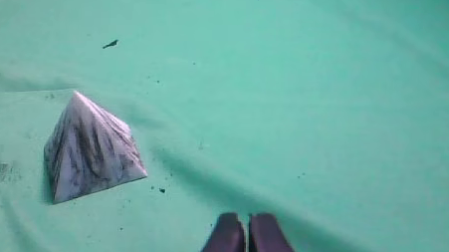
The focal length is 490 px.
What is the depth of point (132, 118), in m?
0.380
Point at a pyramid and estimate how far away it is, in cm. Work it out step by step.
Pixel: (92, 155)
Endpoints: (73, 95), (101, 189)
Apparent size = sqrt((101 - 73)**2 + (189 - 95)**2) = 98 px
Real size ~ 6.3 cm
Depth = focal length * real size / apparent size = 490 * 6.3 / 98 = 31.5 cm
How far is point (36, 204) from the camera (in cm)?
30.9
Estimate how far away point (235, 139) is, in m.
0.358
